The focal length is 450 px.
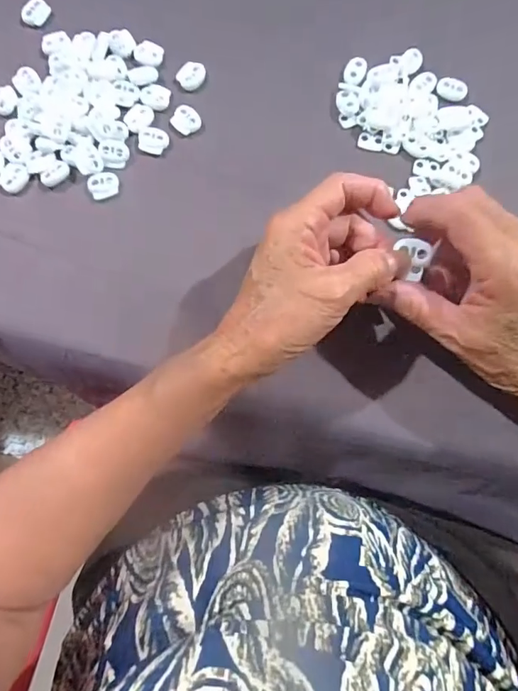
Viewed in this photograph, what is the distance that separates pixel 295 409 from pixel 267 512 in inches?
2.98

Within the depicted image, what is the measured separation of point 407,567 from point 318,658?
0.315 feet

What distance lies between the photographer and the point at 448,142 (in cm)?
33.0

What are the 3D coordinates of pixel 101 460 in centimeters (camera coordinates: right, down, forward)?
(-8.9, 6.5, 25.6)

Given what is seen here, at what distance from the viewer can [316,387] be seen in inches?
12.25

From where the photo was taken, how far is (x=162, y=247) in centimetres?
68.5

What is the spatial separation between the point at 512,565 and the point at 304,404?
230 mm

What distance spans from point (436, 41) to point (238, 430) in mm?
612

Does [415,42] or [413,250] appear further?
[415,42]

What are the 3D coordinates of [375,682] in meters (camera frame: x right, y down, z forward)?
(0.054, 0.158, 0.213)

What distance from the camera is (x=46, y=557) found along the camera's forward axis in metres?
0.256

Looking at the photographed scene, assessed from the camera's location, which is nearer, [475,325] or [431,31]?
[475,325]

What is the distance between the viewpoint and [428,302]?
0.257 metres

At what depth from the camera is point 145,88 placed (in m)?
0.343

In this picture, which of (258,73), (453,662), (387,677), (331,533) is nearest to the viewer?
(387,677)

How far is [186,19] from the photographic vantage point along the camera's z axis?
2.039ft

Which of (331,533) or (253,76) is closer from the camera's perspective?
(331,533)

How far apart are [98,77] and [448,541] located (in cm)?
45.6

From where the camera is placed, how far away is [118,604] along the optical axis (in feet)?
1.035

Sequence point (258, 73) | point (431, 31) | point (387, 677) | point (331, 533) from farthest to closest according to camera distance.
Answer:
point (258, 73), point (431, 31), point (331, 533), point (387, 677)

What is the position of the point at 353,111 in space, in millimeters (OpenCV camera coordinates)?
(69, -172, 335)

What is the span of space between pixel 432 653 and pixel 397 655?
0.96 inches

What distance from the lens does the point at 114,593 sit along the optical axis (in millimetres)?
322
